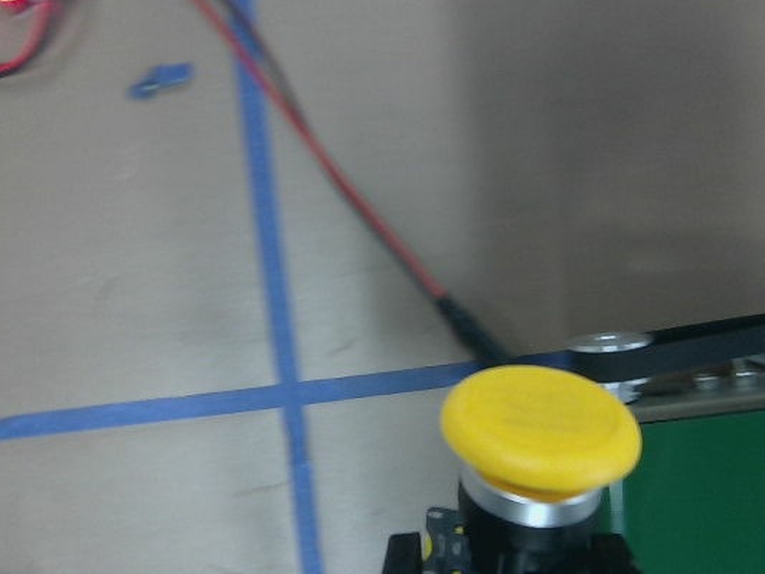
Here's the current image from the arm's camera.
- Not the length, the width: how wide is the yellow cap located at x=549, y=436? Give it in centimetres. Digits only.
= 4.0
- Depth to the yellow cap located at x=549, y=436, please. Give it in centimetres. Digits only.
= 12.8
